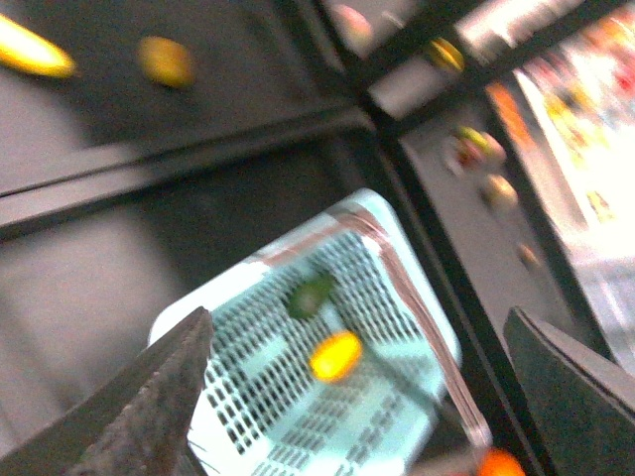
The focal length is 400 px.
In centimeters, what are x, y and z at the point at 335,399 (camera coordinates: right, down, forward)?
(2.9, 24.2, 61.5)

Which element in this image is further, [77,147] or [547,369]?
[77,147]

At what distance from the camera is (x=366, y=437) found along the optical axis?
1.727 ft

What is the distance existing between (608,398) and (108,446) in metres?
0.084

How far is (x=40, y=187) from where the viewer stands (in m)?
0.477

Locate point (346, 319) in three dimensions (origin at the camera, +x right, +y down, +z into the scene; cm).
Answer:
(5.2, 13.4, 69.7)

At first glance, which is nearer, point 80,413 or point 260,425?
point 80,413

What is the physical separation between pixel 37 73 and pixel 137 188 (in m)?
0.195

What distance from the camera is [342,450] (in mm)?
519

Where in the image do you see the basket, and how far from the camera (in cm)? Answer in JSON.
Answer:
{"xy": [247, 407], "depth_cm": 58.0}

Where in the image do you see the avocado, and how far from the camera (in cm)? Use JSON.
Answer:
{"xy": [309, 296], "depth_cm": 65.7}

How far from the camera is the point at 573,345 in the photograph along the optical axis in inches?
3.28

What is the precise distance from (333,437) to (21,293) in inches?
17.41

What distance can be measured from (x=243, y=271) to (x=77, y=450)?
36.3cm

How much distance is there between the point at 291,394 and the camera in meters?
0.635

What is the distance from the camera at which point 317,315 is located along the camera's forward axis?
70.1 cm

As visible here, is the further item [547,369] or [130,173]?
[130,173]

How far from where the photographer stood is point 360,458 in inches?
19.63

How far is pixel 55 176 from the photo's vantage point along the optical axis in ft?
1.591
